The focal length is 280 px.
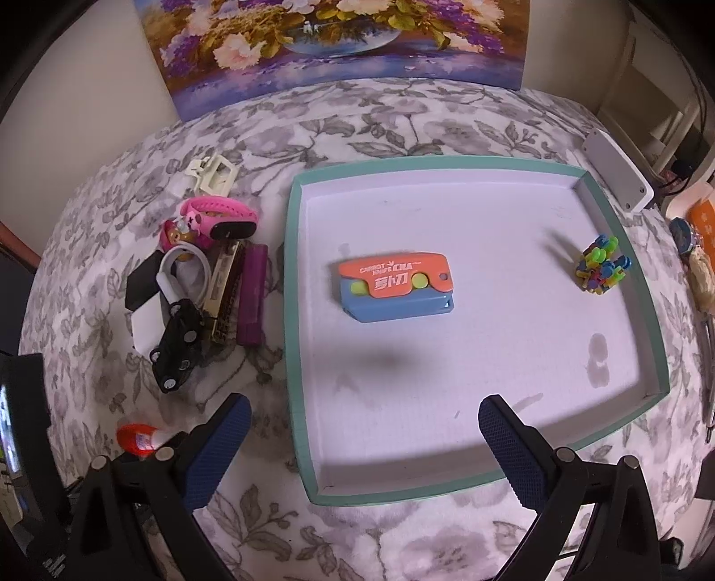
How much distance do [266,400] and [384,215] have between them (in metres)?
0.166

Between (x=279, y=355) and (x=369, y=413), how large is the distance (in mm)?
74

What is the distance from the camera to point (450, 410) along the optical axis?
0.529 feet

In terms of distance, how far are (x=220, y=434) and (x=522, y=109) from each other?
478mm

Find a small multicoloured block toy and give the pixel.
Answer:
(600, 267)

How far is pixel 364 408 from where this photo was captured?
167 millimetres

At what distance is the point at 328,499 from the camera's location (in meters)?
0.129

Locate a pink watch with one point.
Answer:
(221, 219)

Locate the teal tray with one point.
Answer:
(293, 286)

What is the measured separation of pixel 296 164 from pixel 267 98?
22.1 centimetres

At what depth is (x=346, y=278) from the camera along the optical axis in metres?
0.173

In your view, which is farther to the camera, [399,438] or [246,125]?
[246,125]

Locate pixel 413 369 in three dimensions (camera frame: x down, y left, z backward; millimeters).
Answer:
(35, -32, -172)

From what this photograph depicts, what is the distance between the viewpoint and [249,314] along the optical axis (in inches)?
7.36

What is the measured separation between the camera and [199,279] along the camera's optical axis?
0.212 metres

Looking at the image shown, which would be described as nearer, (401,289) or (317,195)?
(401,289)

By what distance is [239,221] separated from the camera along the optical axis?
194 millimetres

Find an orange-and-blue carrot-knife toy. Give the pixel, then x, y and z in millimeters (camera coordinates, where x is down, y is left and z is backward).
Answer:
(396, 286), at (-18, -21, -166)

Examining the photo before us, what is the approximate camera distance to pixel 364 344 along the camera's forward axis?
0.180m

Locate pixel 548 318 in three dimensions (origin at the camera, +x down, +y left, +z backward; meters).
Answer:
(0.003, -0.139, -0.172)

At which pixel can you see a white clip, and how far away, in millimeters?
(214, 177), 229 millimeters

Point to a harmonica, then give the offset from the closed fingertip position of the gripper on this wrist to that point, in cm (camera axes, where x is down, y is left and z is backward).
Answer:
[226, 291], offset (-5.4, 10.3, -5.9)
